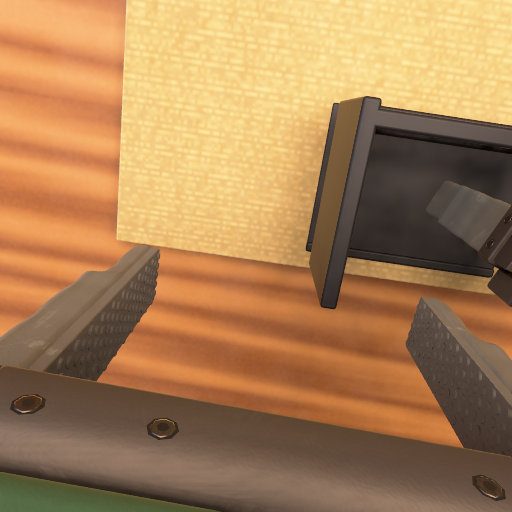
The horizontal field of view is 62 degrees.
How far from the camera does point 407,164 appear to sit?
0.337 m

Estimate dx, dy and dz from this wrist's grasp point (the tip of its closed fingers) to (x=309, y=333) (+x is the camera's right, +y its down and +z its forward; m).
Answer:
(0.037, 0.054, 0.214)

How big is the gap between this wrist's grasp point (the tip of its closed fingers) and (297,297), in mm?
206

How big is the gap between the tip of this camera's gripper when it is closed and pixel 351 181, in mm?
84

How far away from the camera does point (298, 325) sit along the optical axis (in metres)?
0.397

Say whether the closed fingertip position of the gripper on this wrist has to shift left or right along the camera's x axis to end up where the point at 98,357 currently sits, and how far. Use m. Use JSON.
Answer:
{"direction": "left", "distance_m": 0.058}

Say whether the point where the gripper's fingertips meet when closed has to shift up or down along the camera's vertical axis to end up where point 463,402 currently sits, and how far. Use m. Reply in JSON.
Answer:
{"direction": "down", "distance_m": 0.027}

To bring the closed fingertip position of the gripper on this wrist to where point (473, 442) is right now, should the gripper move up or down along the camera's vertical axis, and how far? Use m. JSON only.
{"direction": "down", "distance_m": 0.035}

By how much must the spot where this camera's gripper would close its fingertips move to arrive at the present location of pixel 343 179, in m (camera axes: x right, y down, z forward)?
(0.036, -0.061, 0.056)

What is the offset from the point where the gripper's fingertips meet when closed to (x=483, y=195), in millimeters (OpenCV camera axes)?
(104, -49, 35)

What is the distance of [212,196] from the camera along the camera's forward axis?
1.150ft

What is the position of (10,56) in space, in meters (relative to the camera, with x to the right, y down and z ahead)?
(-0.190, -0.154, 0.332)

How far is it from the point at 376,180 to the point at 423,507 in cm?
30.6

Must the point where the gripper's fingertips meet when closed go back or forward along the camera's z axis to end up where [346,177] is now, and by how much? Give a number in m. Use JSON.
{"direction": "forward", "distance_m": 0.048}

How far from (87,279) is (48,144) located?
26.3 centimetres

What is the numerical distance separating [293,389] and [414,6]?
13.21 inches

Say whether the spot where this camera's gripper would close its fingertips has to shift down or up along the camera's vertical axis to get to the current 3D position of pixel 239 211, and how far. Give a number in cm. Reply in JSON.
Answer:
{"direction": "up", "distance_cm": 5.5}

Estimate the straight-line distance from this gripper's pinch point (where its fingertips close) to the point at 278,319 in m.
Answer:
0.215

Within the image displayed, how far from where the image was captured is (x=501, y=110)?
32.4 cm

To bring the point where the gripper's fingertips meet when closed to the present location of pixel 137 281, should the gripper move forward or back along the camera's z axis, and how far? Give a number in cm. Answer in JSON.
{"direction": "back", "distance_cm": 3.1}
